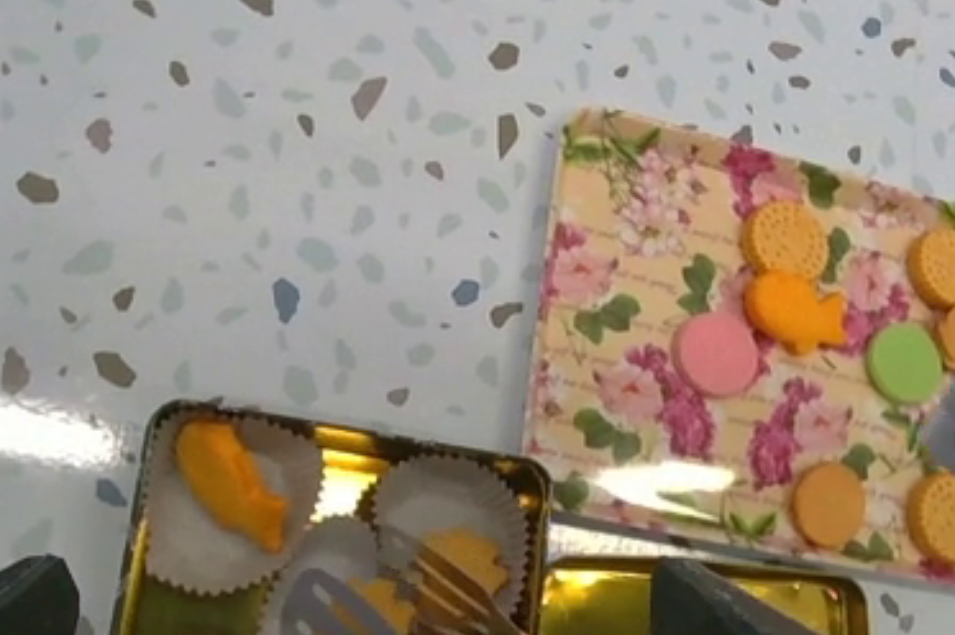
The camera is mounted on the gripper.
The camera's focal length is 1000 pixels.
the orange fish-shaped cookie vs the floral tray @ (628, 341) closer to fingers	the orange fish-shaped cookie
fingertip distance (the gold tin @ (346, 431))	10.8 inches
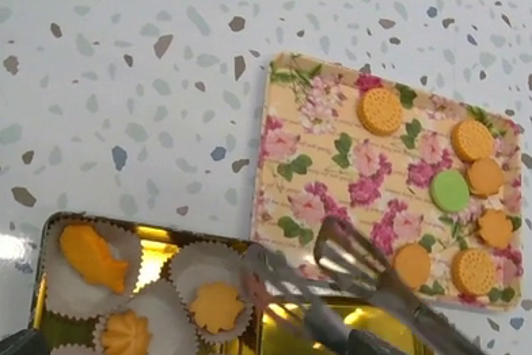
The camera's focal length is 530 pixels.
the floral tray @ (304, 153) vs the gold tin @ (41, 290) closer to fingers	the gold tin
